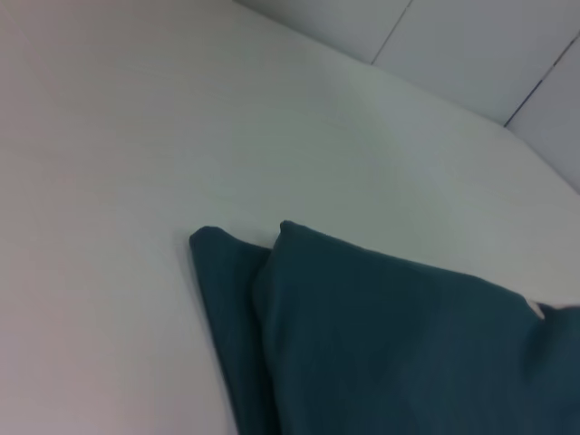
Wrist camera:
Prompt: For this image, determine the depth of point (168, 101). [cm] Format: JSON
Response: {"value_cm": 47.5}

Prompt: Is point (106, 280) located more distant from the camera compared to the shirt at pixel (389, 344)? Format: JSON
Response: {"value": false}

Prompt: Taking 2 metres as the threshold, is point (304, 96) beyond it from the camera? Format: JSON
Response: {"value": false}

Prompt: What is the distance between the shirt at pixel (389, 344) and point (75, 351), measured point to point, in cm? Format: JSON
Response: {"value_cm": 19.2}

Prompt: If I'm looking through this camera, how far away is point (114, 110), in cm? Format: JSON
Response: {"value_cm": 41.9}

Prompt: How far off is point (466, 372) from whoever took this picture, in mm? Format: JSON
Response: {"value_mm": 371}

